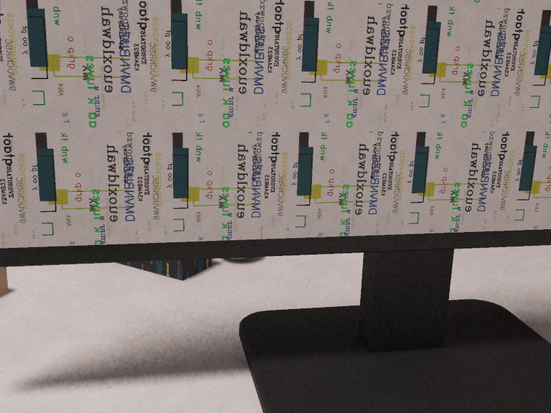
<question>Would the point at 238,107 be more than 0.2 m from the camera in this shot?</question>
<answer>Yes</answer>
<question>Tell me the distance from the viewpoint to the point at 487,51.</question>
<answer>About 0.393 m</answer>
<question>Verify: the point at 284,281 has smaller depth from the camera than the point at 493,23.</question>
<answer>No</answer>
